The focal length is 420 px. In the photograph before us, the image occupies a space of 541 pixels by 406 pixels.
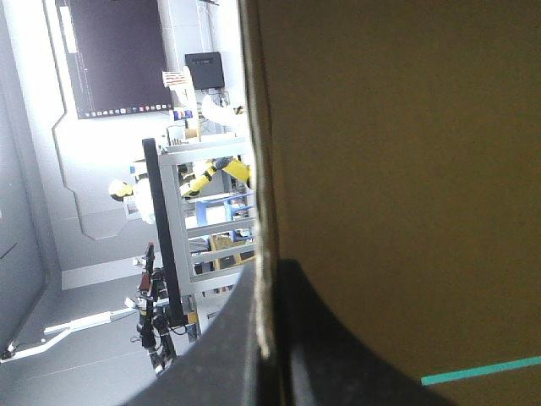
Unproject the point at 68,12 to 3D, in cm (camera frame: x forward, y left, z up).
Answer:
(559.6, 262.6, 225.4)

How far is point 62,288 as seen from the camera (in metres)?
5.895

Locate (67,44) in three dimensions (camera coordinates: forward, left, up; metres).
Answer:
(5.650, 2.676, 1.847)

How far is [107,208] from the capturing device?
611.6cm

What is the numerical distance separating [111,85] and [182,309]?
4.796m

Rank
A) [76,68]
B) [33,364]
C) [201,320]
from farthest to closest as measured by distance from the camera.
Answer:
1. [76,68]
2. [33,364]
3. [201,320]

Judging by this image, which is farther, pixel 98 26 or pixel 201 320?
pixel 98 26

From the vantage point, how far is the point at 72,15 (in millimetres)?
5633

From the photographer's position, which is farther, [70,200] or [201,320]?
[70,200]

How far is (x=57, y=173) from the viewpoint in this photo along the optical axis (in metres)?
5.793

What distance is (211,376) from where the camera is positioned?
66mm

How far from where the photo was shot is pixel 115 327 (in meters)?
5.047

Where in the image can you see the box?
(407, 168)

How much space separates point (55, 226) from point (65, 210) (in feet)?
0.851

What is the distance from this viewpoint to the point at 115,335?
4.912 metres

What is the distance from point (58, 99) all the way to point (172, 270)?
4.703 metres

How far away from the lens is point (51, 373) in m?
4.417

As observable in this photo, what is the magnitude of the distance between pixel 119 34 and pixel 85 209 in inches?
98.81
